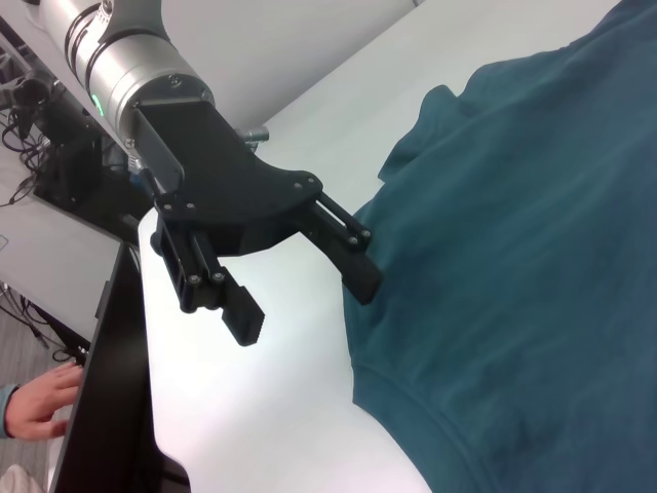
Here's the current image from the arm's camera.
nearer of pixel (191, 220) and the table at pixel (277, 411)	pixel (191, 220)
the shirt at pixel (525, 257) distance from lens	38.0 cm
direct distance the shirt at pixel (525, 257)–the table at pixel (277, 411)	18.8 cm
